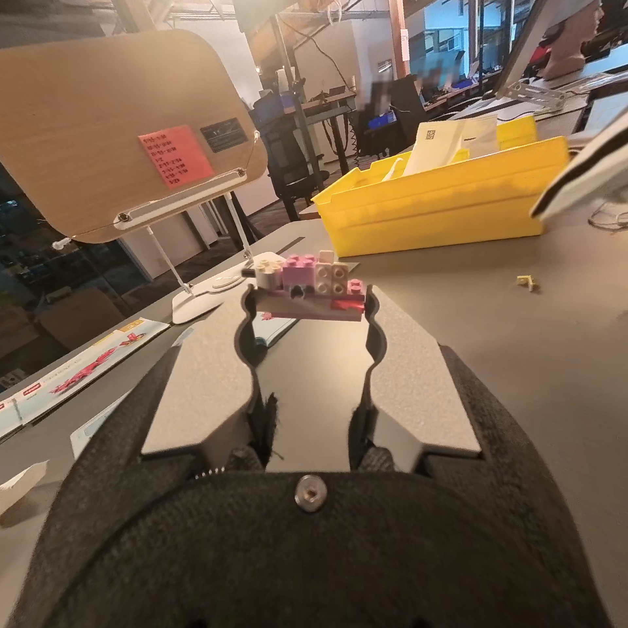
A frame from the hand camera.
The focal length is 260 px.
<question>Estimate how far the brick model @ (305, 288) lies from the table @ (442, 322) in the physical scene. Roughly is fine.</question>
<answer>about 17 cm</answer>
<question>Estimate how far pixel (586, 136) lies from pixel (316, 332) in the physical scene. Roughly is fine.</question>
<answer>about 60 cm</answer>
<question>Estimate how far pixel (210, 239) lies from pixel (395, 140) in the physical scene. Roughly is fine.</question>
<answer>about 298 cm</answer>
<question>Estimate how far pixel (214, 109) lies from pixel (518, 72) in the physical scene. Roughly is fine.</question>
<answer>about 95 cm</answer>
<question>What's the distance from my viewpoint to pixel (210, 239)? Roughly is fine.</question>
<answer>about 415 cm</answer>
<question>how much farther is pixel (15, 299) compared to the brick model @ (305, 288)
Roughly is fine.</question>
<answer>about 309 cm</answer>
